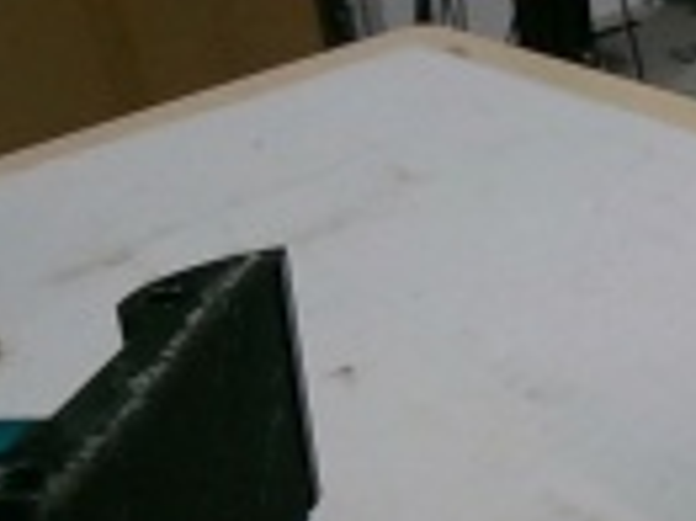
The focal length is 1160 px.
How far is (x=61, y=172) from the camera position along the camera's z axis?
2.224 ft

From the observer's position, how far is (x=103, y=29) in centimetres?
203.3

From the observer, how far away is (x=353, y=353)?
45.4 cm

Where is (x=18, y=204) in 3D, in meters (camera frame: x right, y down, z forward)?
(-0.158, -0.025, 0.646)

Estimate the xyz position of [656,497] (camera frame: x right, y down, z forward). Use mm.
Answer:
(93, 72, 341)

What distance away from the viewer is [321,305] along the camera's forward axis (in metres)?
0.493

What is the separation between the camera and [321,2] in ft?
7.424

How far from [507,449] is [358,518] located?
5.4cm

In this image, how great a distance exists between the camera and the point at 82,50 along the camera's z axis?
202.8 centimetres

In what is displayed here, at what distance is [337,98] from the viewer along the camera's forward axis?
71.2 cm

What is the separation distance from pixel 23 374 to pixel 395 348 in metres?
0.145

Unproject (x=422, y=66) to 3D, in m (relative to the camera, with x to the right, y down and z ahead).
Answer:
(0.049, -0.119, 0.741)

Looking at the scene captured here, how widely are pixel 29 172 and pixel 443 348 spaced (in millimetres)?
320

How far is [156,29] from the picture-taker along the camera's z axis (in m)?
2.069

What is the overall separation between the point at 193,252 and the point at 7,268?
0.277 feet

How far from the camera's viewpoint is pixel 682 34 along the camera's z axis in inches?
109.50
